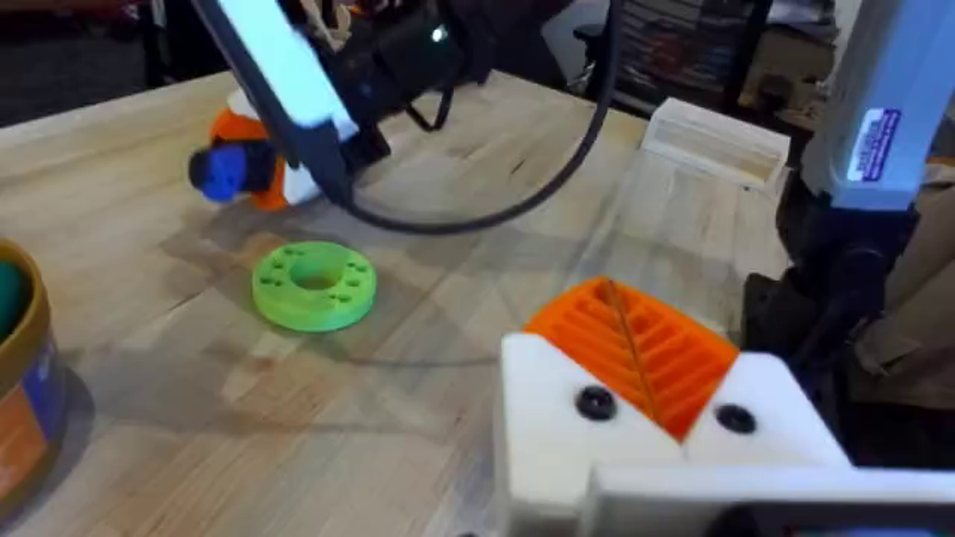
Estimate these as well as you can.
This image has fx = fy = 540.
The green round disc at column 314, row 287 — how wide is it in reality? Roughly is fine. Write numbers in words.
Nine centimetres.
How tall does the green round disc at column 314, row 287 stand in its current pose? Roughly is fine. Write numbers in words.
Two centimetres.
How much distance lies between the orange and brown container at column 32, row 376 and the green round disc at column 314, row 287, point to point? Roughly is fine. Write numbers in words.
Twenty centimetres.
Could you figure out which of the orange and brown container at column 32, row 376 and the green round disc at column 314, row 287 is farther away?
The green round disc.
